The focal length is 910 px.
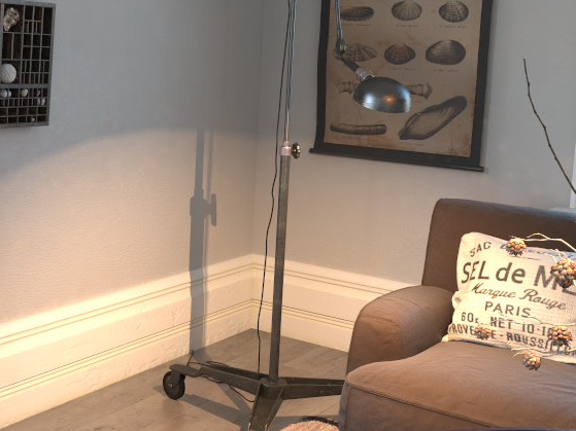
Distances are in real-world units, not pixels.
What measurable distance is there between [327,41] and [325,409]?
1591 millimetres

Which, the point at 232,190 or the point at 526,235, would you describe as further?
the point at 232,190

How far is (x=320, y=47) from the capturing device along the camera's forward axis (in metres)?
4.05

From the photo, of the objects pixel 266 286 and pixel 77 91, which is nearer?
pixel 77 91

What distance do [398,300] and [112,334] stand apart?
1190 millimetres

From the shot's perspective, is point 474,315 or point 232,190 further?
point 232,190

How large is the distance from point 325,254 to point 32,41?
1808 mm

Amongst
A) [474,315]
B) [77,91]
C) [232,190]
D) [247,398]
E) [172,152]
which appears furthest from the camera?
[232,190]

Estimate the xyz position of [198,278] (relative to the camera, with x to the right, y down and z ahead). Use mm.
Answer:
(-394, 276, 4010)

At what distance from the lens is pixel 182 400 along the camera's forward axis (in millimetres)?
3457

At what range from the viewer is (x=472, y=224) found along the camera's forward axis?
10.5 ft

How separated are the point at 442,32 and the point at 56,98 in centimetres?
160

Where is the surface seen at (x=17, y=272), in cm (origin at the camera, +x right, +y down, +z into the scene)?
(-93, 20, 310)

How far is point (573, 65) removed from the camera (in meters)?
3.57

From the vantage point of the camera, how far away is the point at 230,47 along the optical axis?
13.2ft

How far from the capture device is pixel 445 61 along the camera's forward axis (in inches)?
149

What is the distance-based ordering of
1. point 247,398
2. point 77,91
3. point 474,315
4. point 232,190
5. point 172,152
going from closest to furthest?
1. point 474,315
2. point 77,91
3. point 247,398
4. point 172,152
5. point 232,190

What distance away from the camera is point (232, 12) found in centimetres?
400

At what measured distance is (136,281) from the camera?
3678mm

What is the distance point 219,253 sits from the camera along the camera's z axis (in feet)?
13.7

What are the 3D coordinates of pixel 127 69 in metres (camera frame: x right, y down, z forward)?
(-0.62, -0.56, 3.45)

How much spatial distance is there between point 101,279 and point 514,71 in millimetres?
1812

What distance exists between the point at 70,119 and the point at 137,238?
635 mm
